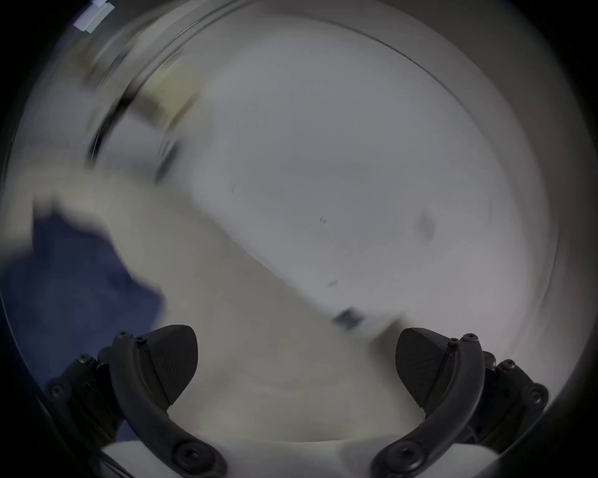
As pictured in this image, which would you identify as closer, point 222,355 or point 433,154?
point 222,355

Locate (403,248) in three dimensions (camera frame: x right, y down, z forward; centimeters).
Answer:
(78.9, 6.5, 119.9)

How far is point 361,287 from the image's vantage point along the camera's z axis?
1221mm

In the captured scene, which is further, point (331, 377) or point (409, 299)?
point (409, 299)

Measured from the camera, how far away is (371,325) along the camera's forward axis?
4.108 ft

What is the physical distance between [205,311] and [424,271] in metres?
1.52

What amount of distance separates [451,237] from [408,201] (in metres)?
0.59

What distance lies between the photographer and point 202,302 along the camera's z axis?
0.41 metres

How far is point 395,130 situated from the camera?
110.3 cm

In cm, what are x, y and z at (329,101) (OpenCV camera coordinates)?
(23.6, -106.3, 108.5)

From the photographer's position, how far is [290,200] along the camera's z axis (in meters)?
1.16

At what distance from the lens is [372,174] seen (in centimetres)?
114.5

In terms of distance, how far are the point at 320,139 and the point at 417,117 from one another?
3.154ft

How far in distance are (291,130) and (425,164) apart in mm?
1098

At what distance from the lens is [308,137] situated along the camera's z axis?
3.672 ft

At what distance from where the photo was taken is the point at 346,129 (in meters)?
1.11

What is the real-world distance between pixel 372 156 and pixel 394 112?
517 millimetres

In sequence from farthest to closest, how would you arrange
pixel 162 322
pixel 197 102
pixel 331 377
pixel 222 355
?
pixel 197 102 → pixel 331 377 → pixel 222 355 → pixel 162 322

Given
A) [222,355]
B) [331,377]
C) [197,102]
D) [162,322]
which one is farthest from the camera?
[197,102]

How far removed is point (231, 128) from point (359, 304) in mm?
1645

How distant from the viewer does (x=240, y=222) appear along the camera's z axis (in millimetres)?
1165

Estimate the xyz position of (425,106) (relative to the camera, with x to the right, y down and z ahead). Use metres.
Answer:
(1.186, -1.255, 1.065)

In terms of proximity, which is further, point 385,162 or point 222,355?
point 385,162
